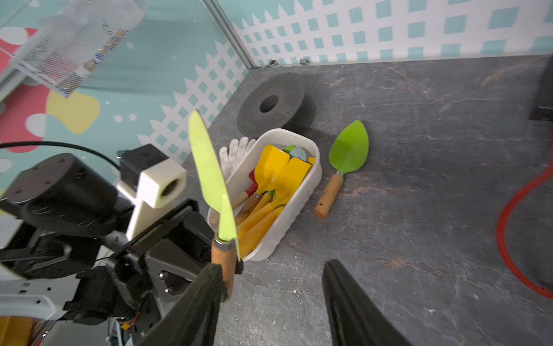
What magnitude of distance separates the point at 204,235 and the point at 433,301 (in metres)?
0.281

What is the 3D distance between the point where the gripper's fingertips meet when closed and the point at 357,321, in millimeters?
44

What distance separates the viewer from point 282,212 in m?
0.322

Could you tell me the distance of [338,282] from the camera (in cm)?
7.9

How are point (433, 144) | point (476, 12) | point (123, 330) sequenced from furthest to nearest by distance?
point (123, 330)
point (476, 12)
point (433, 144)

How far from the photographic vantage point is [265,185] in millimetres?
425

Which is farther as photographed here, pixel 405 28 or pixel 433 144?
pixel 405 28

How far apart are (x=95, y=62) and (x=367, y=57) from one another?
65.8cm

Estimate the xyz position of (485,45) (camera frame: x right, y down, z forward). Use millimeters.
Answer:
(402, -214, 364)

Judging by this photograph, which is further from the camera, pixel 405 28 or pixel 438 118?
pixel 405 28

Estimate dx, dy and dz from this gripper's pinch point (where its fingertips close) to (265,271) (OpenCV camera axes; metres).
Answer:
(-0.013, 0.127, 0.260)

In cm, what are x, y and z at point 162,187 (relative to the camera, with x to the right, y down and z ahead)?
(-9.3, 1.6, 16.4)

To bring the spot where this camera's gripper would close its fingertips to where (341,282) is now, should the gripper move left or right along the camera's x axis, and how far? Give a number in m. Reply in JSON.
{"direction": "right", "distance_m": 0.026}

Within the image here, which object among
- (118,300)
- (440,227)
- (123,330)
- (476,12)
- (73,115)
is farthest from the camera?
(73,115)

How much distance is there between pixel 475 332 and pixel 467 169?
18.8 centimetres

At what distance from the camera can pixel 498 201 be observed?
0.247 meters

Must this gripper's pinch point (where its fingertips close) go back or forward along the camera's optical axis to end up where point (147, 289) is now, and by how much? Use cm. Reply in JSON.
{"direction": "forward", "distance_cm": 10.7}

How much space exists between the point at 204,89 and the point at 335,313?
2.641 feet

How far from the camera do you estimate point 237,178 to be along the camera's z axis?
17.30 inches

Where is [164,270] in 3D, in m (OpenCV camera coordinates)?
(-0.105, 0.093, 0.188)

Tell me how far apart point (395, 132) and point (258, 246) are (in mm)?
312

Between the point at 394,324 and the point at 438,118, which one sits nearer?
the point at 394,324

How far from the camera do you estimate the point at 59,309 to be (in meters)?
0.332

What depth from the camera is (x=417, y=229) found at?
0.275 meters

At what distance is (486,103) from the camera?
12.11 inches

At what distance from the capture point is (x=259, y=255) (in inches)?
12.75

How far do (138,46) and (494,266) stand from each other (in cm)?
87.6
